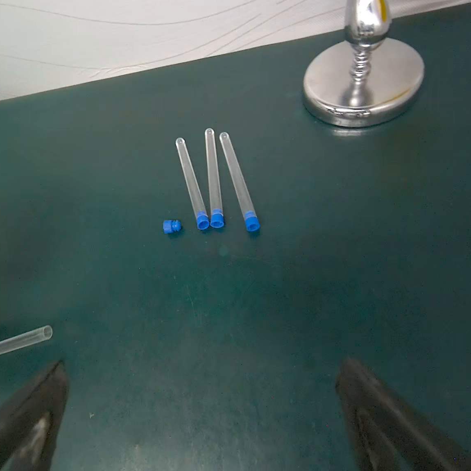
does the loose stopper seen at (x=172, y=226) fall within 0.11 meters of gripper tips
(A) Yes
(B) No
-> B
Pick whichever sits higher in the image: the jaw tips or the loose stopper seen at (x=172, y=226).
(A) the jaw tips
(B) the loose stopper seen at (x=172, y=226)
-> B
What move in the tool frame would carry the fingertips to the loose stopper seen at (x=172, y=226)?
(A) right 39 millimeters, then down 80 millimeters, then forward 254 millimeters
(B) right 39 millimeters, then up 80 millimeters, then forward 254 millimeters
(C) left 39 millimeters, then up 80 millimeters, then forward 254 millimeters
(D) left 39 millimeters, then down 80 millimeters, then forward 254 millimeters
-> D
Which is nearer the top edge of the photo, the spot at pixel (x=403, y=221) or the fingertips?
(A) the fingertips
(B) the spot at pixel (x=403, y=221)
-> B
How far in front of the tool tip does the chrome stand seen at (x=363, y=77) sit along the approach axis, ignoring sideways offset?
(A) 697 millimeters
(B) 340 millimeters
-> B
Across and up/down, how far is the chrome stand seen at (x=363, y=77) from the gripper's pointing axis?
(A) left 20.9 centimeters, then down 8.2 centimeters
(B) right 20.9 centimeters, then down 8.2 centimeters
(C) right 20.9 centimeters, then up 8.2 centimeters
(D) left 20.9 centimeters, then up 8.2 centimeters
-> C
